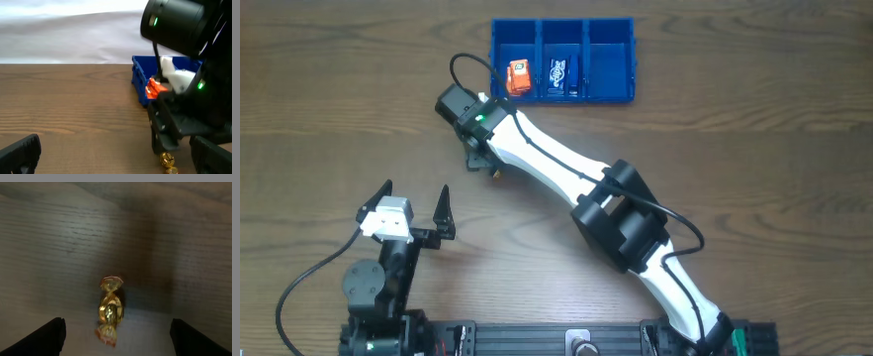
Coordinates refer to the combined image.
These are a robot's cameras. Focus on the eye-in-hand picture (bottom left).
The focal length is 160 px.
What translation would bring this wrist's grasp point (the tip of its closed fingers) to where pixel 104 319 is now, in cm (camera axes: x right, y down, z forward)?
(-1.1, 0.5, 1.6)

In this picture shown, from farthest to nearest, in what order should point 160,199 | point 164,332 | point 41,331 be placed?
point 164,332 → point 160,199 → point 41,331

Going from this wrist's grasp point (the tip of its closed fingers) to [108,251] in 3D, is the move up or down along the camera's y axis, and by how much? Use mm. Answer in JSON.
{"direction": "up", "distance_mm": 44}

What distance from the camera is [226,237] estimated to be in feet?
0.360

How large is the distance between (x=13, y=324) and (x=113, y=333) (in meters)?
0.091

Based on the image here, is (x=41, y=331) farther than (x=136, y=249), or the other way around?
(x=136, y=249)

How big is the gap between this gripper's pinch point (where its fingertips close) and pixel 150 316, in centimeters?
4.0

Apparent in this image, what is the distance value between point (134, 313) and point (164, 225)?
0.235ft

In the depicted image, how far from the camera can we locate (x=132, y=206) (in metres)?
0.111

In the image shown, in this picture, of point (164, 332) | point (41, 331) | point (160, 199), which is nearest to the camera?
point (41, 331)

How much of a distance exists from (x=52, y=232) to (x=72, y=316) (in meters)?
0.070

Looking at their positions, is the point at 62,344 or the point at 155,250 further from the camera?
the point at 155,250

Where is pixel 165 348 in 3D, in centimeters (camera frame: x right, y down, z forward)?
(4.3, 6.8, 13.4)

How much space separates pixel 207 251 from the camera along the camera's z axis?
0.371 feet

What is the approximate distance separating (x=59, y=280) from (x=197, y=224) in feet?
0.367

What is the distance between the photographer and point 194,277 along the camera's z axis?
0.118 m

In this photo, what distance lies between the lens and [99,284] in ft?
0.413

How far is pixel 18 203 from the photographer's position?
0.117m

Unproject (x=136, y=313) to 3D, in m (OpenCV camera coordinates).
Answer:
(0.017, 0.037, 0.129)

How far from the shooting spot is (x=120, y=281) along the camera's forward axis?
0.401ft

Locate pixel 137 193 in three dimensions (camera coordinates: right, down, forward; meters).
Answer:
(0.015, -0.052, 0.109)

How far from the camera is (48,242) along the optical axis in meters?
0.121

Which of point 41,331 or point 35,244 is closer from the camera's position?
point 41,331

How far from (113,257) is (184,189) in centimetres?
6.7

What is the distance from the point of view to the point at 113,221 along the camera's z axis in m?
0.114

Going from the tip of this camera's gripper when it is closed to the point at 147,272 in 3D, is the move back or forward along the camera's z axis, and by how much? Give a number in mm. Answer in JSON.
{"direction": "forward", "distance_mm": 21}
